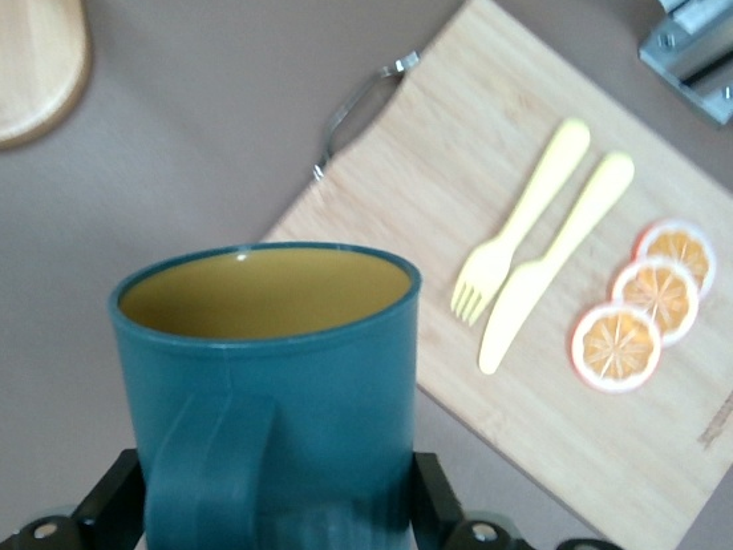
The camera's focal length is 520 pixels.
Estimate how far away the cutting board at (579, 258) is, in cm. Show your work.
Real size ≈ 23.9 cm
Edge pixels: (454, 414), (670, 146)
Size in pixels = sqrt((670 - 454)^2 + (414 - 146)^2) = 344 px
Depth = focal length * real size / size in pixels = 520 * 23.9 / 344 = 36.1 cm
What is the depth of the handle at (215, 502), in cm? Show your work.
Real size ≈ 1.9 cm
Edge pixels: (146, 498), (255, 505)
Size in pixels = sqrt((255 - 146)^2 + (505 - 498)^2) = 109 px
Depth = focal length * real size / size in pixels = 520 * 1.9 / 109 = 9.1 cm
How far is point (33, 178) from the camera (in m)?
0.337
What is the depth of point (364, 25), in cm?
36.4
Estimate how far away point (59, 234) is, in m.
0.334
